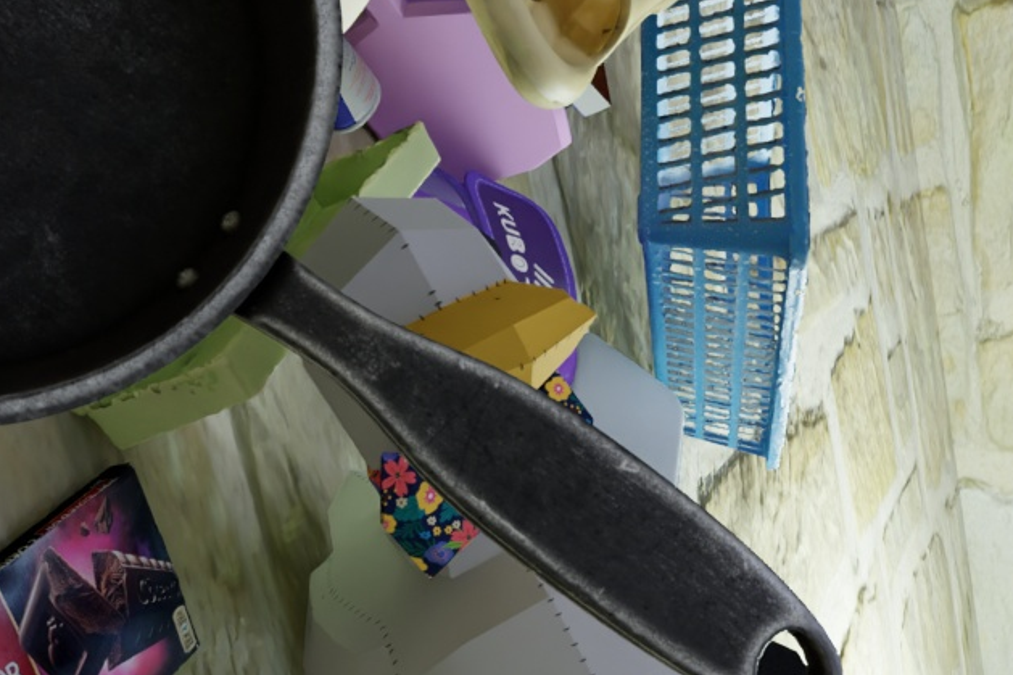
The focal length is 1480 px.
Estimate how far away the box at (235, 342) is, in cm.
53.2
